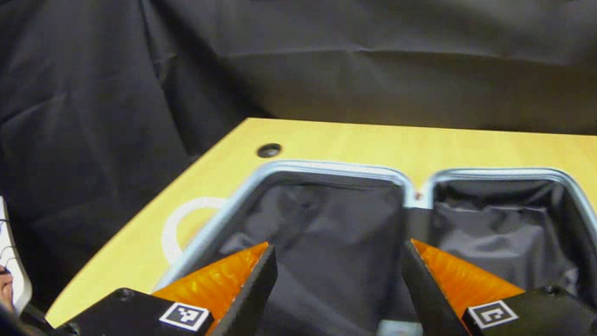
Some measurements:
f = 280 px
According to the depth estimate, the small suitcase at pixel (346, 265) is 25.7 cm from the camera.
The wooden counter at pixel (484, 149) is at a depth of 41.1 cm.
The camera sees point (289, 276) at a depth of 25.7 cm.
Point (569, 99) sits 32.4 cm from the camera.
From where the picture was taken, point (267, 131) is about 59.1 cm away.
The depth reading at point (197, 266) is 26.1 cm.
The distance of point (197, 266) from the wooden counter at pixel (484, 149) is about 49.2 cm.
